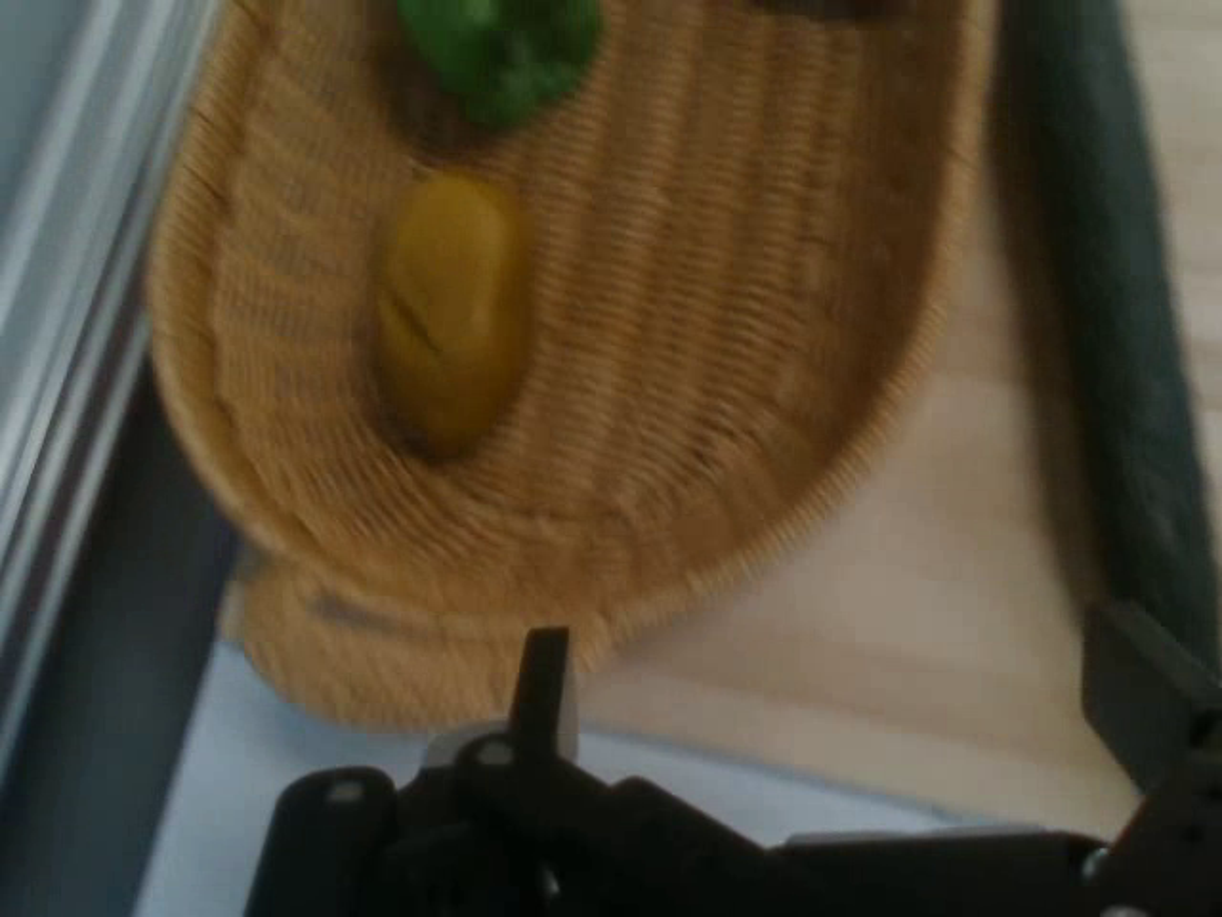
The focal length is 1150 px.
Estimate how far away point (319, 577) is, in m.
0.37
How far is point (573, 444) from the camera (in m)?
0.42
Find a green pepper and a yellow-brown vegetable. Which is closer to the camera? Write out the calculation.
Green pepper: at (506, 56), depth ≈ 42.4 cm
Yellow-brown vegetable: at (451, 339), depth ≈ 38.2 cm
Compare the depths: 38.2 < 42.4
Answer: yellow-brown vegetable
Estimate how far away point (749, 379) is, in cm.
40.7
